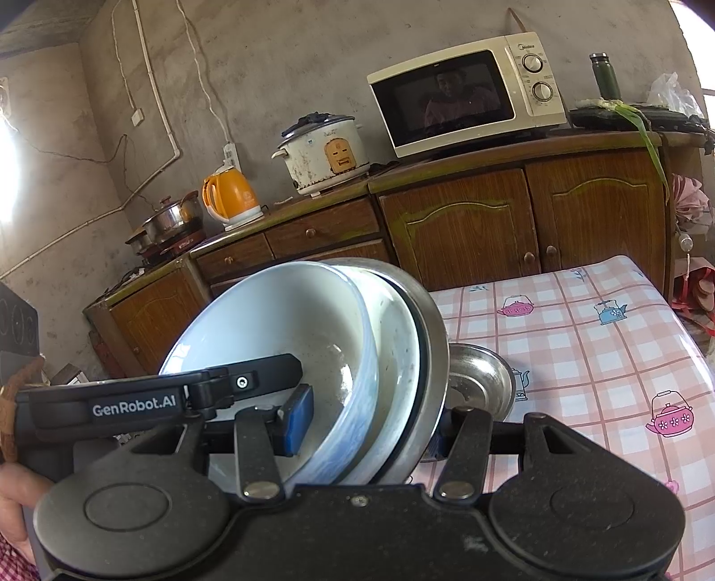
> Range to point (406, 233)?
82 centimetres
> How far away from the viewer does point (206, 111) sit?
132 centimetres
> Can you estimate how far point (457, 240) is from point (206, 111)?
141 centimetres
